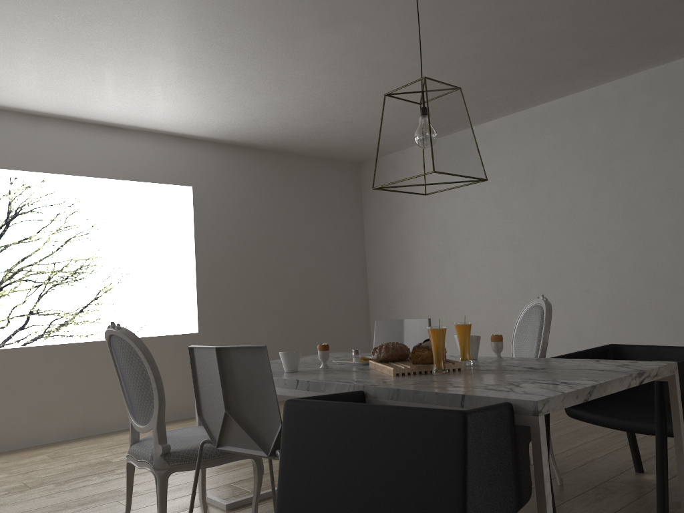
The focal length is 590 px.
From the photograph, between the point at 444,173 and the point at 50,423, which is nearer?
the point at 444,173

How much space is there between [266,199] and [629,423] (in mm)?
3996

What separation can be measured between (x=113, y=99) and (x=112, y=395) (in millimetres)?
2193

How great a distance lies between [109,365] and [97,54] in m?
2.31

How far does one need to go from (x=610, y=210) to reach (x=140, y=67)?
342 cm

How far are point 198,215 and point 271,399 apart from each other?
3656 mm

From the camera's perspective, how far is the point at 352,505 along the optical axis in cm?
143

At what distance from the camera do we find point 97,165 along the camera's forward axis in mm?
4620

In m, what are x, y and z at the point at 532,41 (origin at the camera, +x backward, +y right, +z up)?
(-3.61, 1.16, 1.31)

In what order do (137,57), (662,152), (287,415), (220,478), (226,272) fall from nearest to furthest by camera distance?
(287,415)
(220,478)
(137,57)
(662,152)
(226,272)

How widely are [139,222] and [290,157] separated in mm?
1580

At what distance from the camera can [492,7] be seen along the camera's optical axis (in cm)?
316

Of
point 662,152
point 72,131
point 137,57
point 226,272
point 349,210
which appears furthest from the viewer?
point 349,210

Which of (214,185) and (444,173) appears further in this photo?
(214,185)

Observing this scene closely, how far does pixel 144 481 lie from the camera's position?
3.06 metres

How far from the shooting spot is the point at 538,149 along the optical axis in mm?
4846

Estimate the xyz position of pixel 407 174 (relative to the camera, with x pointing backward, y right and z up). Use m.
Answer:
(-5.95, 0.65, 0.82)

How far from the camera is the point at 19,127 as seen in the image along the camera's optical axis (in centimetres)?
428

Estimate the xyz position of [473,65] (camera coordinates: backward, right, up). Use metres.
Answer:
(-3.94, 0.87, 1.27)

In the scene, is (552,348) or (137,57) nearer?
(137,57)

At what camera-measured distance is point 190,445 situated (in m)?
2.09

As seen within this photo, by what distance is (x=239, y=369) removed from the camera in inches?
69.5

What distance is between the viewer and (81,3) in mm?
2873
